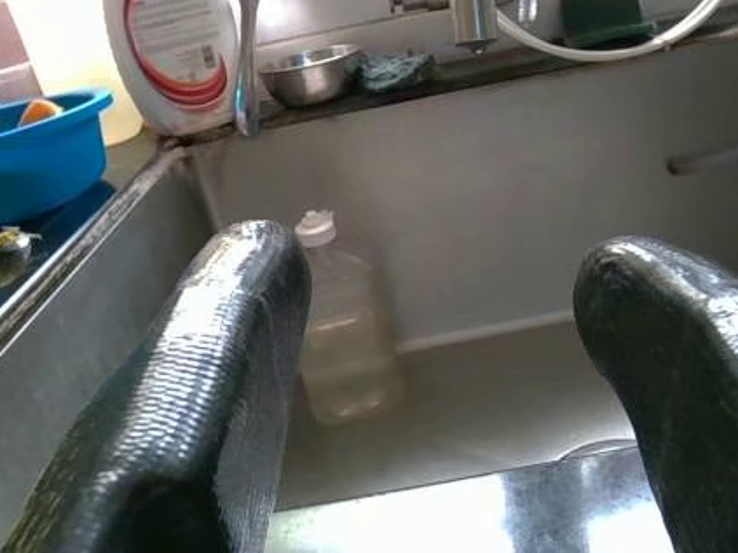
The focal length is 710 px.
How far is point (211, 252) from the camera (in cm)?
8.6
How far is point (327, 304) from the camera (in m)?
0.529
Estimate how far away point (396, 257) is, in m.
0.590
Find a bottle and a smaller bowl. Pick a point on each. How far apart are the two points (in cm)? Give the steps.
Bottle: at (351, 372), depth ≈ 54.4 cm
Smaller bowl: at (307, 79), depth ≈ 53.8 cm
Gap across the image ≈ 22.8 cm
Depth gap = 54.4 - 53.8 = 0.6 cm
Straight-line distance = √(gap across the image² + depth gap²) = √(22.8² + 0.6²) = 22.8 cm
